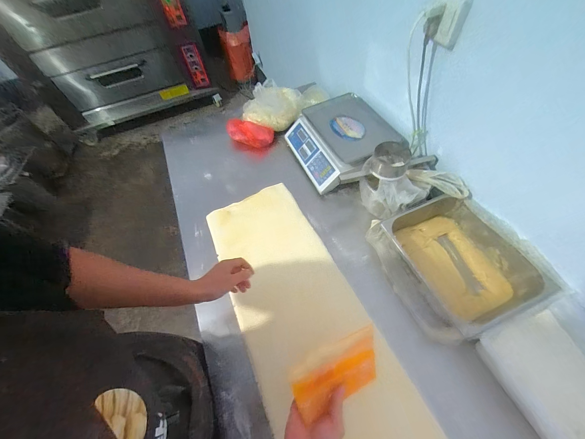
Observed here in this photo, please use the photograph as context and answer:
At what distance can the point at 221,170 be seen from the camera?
101.7 centimetres

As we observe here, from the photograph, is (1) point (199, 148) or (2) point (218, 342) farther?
(1) point (199, 148)

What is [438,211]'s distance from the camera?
764mm

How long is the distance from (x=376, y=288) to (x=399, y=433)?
0.313 metres

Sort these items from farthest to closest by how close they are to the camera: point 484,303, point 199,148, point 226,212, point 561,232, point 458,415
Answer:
point 199,148
point 226,212
point 484,303
point 561,232
point 458,415

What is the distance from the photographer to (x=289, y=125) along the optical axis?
99.4 centimetres

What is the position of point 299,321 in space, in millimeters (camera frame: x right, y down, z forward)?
(19, 280, 676)

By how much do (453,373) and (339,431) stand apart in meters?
0.325

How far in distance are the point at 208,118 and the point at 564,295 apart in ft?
5.011

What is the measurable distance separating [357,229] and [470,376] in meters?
0.484

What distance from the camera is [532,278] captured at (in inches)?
24.68

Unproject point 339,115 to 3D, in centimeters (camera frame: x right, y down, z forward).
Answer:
(18.7, -41.0, 97.4)

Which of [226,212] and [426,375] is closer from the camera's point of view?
[426,375]

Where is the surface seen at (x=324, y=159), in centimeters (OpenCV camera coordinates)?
(11.6, -21.6, 88.4)

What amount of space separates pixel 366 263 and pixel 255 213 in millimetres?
395

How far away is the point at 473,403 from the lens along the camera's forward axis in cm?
53.4

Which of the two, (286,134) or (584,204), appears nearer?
(584,204)

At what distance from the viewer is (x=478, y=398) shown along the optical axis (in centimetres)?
53.3

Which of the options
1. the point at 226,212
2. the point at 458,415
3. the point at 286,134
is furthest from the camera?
the point at 286,134

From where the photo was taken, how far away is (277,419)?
21.80 inches

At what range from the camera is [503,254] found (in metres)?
0.676

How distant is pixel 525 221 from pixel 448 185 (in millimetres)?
202

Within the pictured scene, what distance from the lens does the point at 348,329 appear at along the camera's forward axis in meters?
0.665
